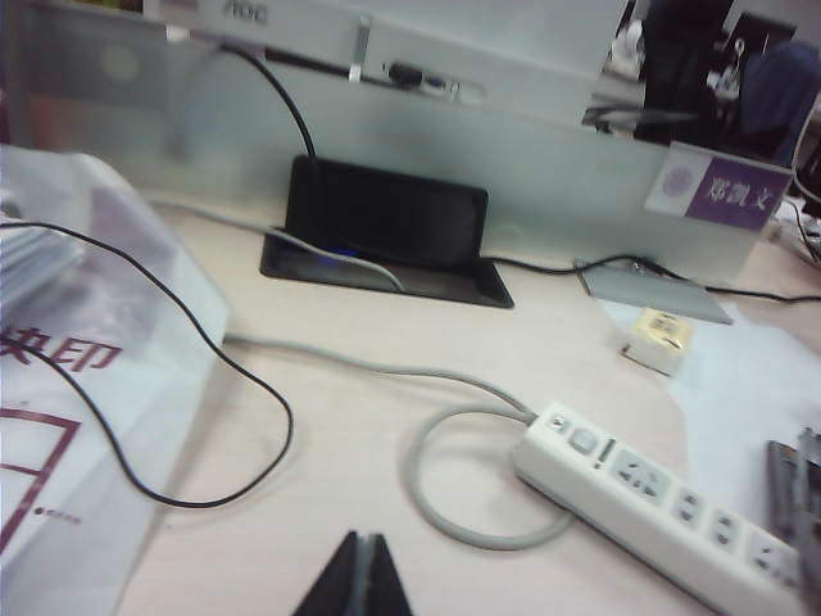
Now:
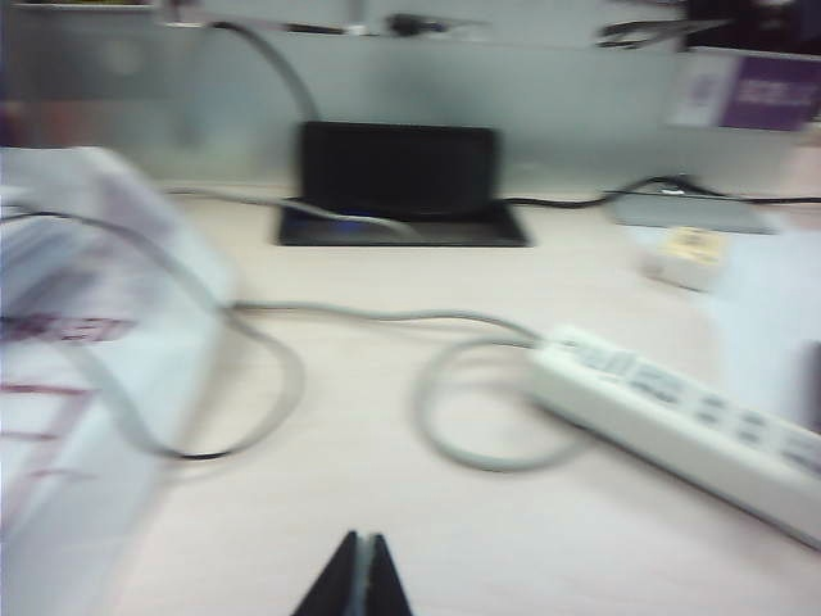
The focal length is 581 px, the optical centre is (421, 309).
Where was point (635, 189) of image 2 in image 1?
[608, 263]
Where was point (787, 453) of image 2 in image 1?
[753, 558]
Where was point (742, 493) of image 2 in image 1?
[712, 588]
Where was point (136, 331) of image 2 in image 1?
[125, 359]
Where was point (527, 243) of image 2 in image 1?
[508, 304]
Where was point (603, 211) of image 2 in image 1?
[578, 281]
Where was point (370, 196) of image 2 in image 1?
[359, 237]
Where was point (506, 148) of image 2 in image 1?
[492, 208]
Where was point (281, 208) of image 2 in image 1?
[270, 237]
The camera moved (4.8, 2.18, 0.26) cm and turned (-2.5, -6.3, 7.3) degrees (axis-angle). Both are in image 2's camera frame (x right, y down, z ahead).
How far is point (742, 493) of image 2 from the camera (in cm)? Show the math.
Match in image 1: (712, 588)
Lens distortion: small
Corrected for the turn = (712, 588) rotated by (2.5, 6.3, -7.3) degrees = (824, 530)
Shift in x = 824 - 742 = 82 px
Pixels from centre = 824 - 421 = 403 px
Depth = (focal length * move right - pixels from centre * move ahead) / shift = (581 * 4.8 - 403 * 0.26) / 82 = (2788.8 - 104.78) / 82 = 2684.02 / 82 = 32.7 cm
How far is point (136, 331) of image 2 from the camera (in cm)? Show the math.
Match in image 1: (125, 359)
Lens distortion: small
Corrected for the turn = (125, 359) rotated by (2.5, 6.3, -7.3) degrees = (209, 363)
Shift in x = 209 - 136 = 73 px
Pixels from centre = 209 - 421 = -212 px
Depth = (focal length * move right - pixels from centre * move ahead) / shift = (581 * 4.8 - (-212) * 0.26) / 73 = (2788.8 - (-55.12)) / 73 = 2843.92 / 73 = 39.0 cm
